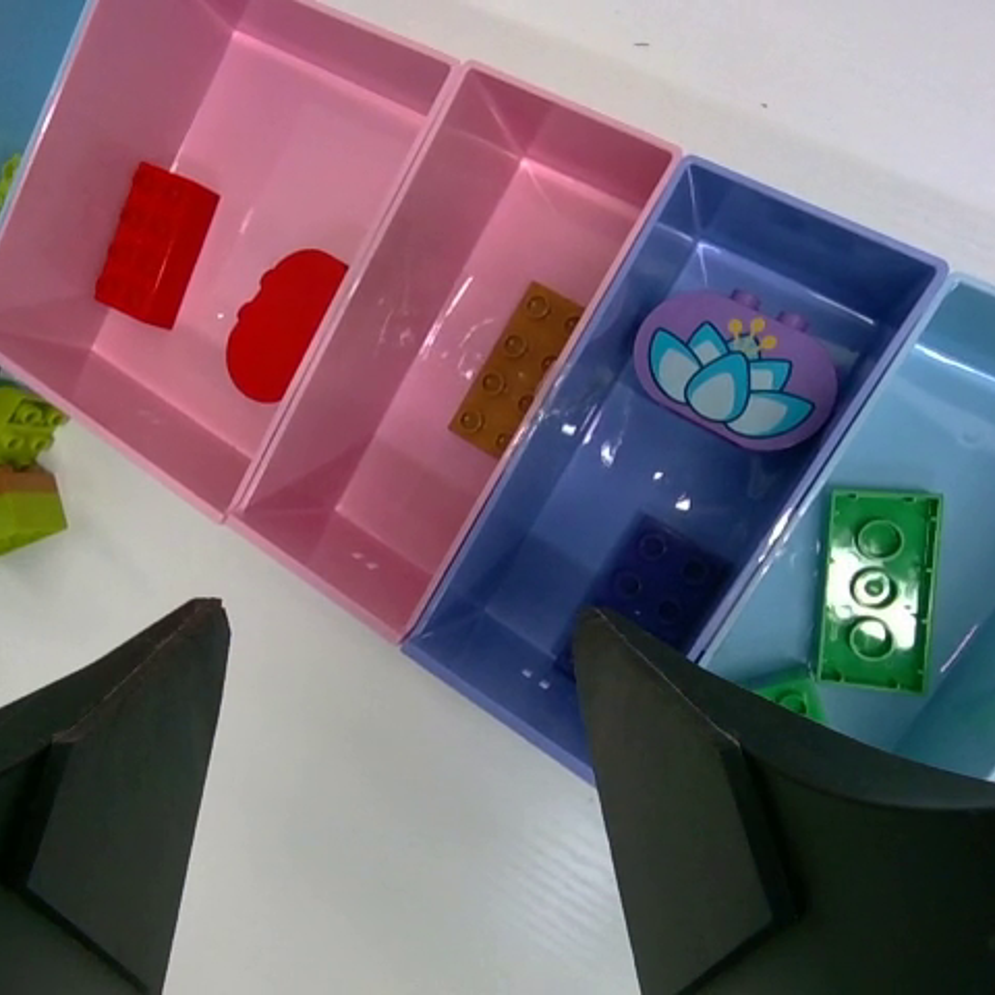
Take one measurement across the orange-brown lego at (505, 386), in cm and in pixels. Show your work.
Physical span ≈ 6.3 cm
Edges: (472, 445), (559, 294)
Span in the image = sqrt((559 - 472)^2 + (445 - 294)^2) = 174 px
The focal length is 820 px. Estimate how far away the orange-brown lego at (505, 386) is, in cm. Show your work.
Distance from the camera = focal length * physical span / span in the image = 820 * 6.3 / 174 = 29.7 cm
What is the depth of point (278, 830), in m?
0.353
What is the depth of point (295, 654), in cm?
35.0
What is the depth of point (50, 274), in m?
0.342
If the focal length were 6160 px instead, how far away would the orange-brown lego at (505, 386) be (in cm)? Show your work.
Distance from the camera = focal length * physical span / span in the image = 6160 * 6.3 / 174 = 223.0 cm
